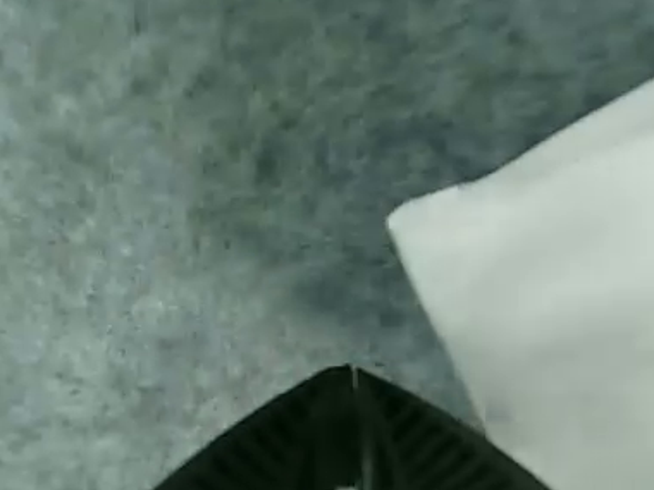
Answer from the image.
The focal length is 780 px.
Determine whether the spot at column 269, row 47 is positioned at a distance of less than 3 inches from the camera. Reply YES or NO.
Answer: NO.
What's the camera's distance to the spot at column 11, row 164? Report lengths in inches.
Answer: About 5.5 inches.
The spot at column 2, row 160 — depth? Report lengths in inches.
Answer: About 5.5 inches.
How far from the camera would you say the spot at column 252, row 128 is? Report lengths in inches.
Answer: About 5.2 inches.
Tell me how far into the scene the spot at column 272, row 95 sits, measured from the camera. Report lengths in inches.
Answer: About 5.1 inches.
what depth is the spot at column 80, row 128 at
Report lengths in inches.
Answer: About 5.3 inches.
